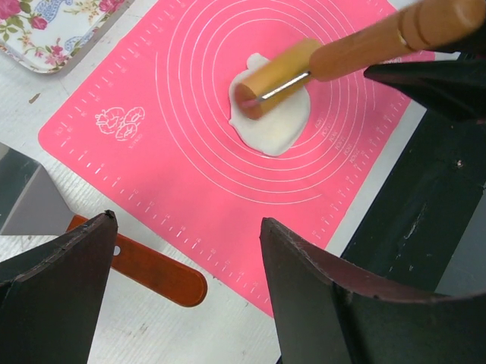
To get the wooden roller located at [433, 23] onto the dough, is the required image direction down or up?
down
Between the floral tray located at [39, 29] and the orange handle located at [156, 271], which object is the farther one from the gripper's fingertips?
floral tray
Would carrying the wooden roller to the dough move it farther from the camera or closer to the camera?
farther
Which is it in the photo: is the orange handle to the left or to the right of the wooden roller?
left
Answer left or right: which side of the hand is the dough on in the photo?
right
